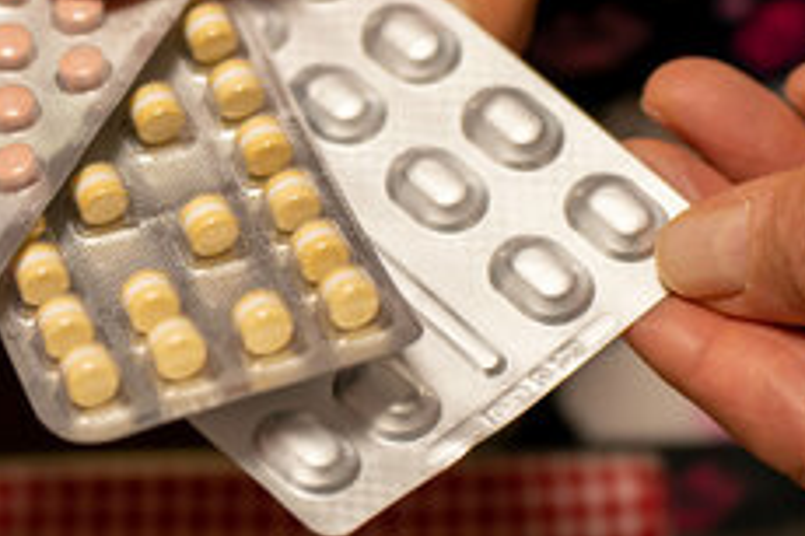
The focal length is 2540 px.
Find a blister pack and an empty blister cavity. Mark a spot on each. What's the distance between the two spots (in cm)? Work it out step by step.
Blister pack: pixel (435, 218), depth: about 37.7 cm
Empty blister cavity: pixel (386, 401), depth: about 36.6 cm
Difference in the image plane: about 2.7 cm
Depth difference = 37.7 - 36.6 = 1.1 cm
Total distance = sqrt(difference in the image plane^2 + depth difference^2) = sqrt(2.7^2 + 1.1^2) = 2.9 cm
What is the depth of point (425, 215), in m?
0.38
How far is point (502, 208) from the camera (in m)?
0.38
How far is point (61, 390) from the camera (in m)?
0.36
